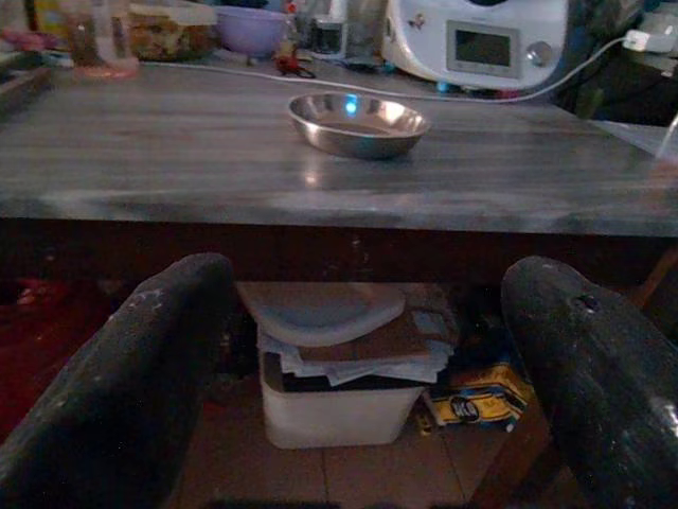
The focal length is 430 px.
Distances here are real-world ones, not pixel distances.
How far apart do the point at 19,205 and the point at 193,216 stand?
0.105 m

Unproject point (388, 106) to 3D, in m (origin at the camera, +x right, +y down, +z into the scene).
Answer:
(0.047, -0.153, 0.444)

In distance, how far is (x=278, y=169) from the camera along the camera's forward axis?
347 mm

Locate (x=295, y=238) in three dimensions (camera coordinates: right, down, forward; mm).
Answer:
(-35, -12, 313)

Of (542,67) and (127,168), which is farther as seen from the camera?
(542,67)

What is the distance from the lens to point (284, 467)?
33.47 inches

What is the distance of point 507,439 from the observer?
26.62 inches

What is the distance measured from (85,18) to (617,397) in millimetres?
610

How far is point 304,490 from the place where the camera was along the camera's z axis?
2.691 feet

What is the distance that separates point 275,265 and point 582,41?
803 millimetres

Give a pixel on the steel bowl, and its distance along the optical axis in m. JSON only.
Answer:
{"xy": [360, 121], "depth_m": 0.451}

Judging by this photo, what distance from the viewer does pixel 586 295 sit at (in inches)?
3.07

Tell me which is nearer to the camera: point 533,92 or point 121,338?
point 121,338

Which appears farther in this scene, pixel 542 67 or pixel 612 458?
pixel 542 67

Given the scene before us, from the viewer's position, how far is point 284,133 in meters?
0.412

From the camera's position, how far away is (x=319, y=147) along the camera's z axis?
1.279ft

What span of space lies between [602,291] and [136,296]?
83 mm

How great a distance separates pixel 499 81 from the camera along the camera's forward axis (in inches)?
25.84
